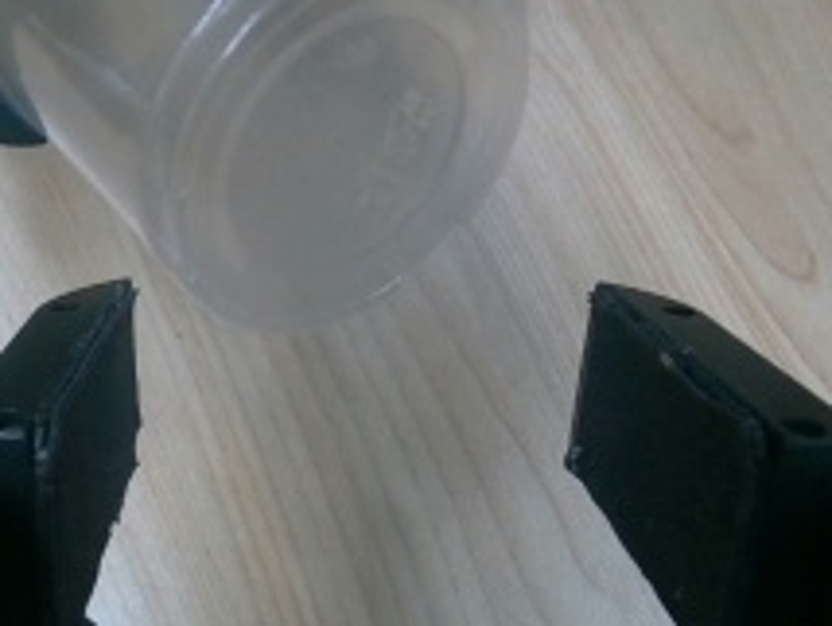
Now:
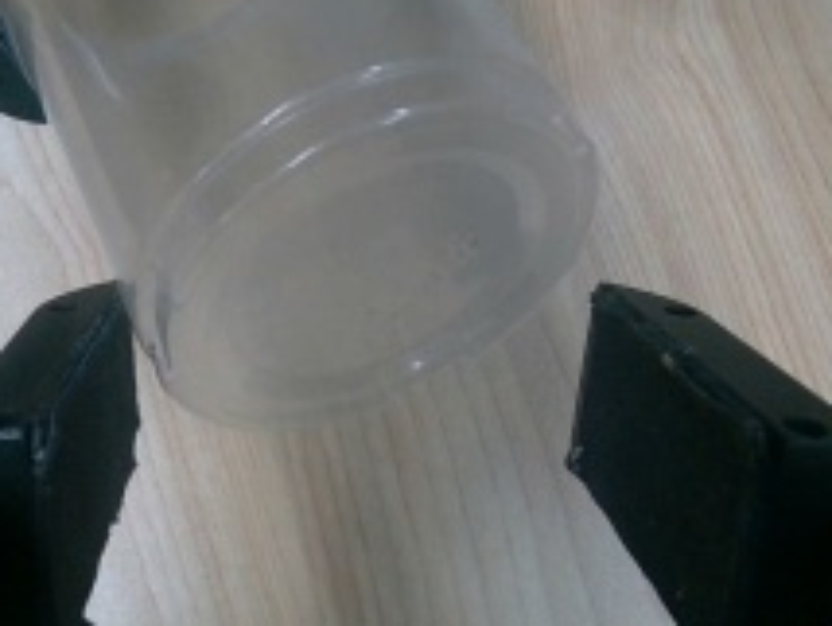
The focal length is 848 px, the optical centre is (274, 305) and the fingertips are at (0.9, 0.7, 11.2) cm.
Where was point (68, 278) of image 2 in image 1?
out of view
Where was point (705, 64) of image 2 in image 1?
[561, 59]
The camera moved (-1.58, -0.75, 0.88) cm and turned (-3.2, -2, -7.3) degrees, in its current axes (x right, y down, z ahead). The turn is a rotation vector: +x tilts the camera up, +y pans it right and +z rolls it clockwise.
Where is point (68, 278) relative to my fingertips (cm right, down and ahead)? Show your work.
Match in image 1: out of view, so can't triangulate
Estimated depth ~ 20.4 cm
Right of the camera = (x - centre x) * depth / focal length = (68 - 274) * 20.4 / 848 = -5.0 cm
Down from the camera = (y - centre y) * depth / focal length = (278 - 305) * 20.4 / 848 = -0.6 cm
Offset = (right, down, depth) - fingertips = (-5.0, -0.6, 20.4) - (0.9, 0.7, 11.2) = (-5.9, -1.3, 9.2) cm
Is that point where the fingertips would close? no
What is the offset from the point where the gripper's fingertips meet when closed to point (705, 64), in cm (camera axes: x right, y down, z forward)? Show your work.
Match in image 1: (561, 59)
Lens distortion: small
With the camera's turn undone = (561, 59) rotated by (3.2, 2, 7.3) degrees = (633, 45)
Parallax in x = 633 - 705 = -72 px
Pixels from centre = 633 - 274 = 359 px
Depth = (focal length * move right - pixels from centre * move ahead) / parallax = (848 * (-1.58) - 359 * 0.88) / (-72) = (-1339.84 - 315.92) / (-72) = -1655.76 / (-72) = 23.0 cm
Right of the camera = (x - centre x) * depth / focal length = (705 - 274) * 23.0 / 848 = 11.7 cm
Down from the camera = (y - centre y) * depth / focal length = (64 - 305) * 23.0 / 848 = -6.5 cm
Offset = (right, down, depth) - fingertips = (11.7, -6.5, 23.0) - (0.9, 0.7, 11.2) = (10.8, -7.2, 11.8) cm
Is that point where the fingertips would close? no
